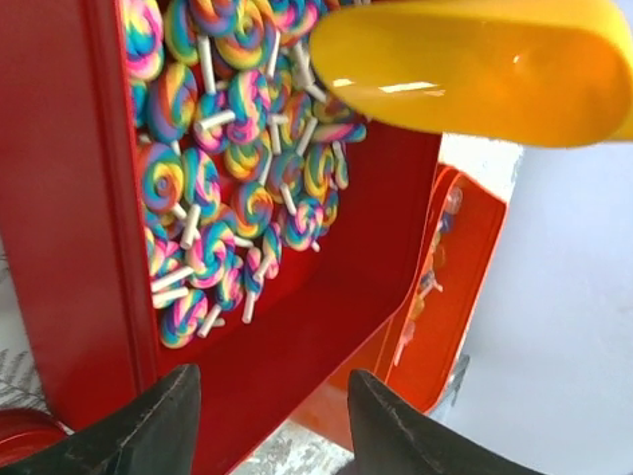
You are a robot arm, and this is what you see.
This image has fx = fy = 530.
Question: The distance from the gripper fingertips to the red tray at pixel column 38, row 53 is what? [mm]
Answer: 96 millimeters

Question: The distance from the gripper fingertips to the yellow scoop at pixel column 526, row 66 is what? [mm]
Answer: 145 millimeters

